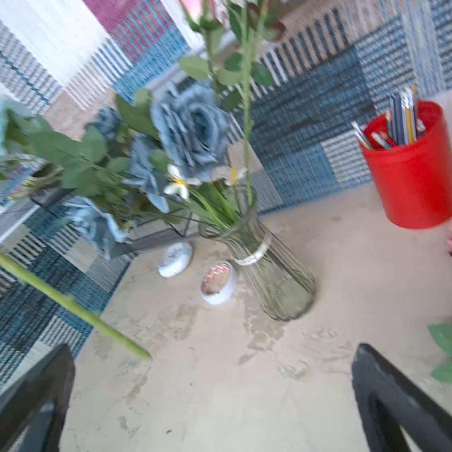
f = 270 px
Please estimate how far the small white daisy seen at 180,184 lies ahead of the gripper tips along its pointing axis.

214 millimeters

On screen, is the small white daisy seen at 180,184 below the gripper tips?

no

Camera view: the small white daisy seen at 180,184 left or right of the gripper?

left

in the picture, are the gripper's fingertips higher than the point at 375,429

yes

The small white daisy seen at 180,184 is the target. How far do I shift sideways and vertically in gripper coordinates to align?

left by 49 millimeters; down by 20 millimeters

